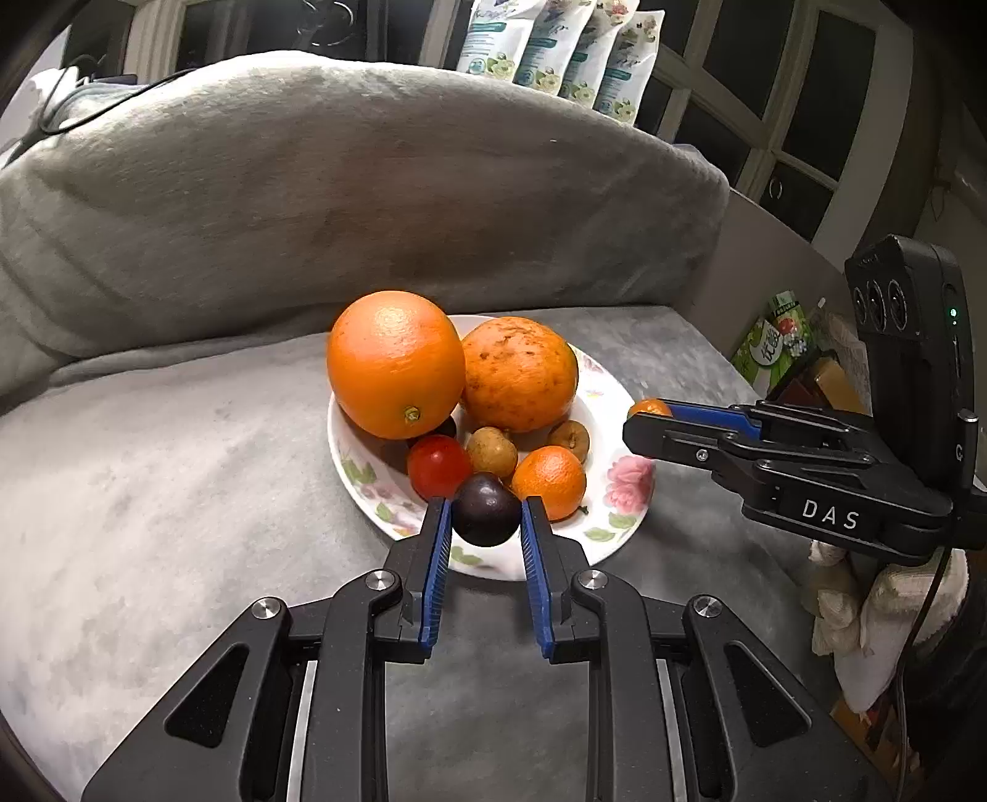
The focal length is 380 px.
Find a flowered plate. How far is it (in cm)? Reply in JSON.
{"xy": [368, 463], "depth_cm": 16.8}
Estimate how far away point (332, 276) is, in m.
0.23
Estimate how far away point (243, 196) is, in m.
0.16
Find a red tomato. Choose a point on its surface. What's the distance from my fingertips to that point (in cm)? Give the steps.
Where the fingertips would meet: pixel (485, 509), depth ~ 13.1 cm
Red tomato: pixel (440, 466), depth ~ 16.9 cm
Ahead = object depth - fingertip depth = 16.9 - 13.1 = 3.8 cm
Right of the fingertips ~ -2.0 cm
Down from the fingertips ~ -0.9 cm
Distance = sqrt(ahead**2 + right**2 + down**2) = sqrt(3.8**2 + (-2.0)**2 + (-0.9)**2) = 4.4 cm
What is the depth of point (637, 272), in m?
0.36
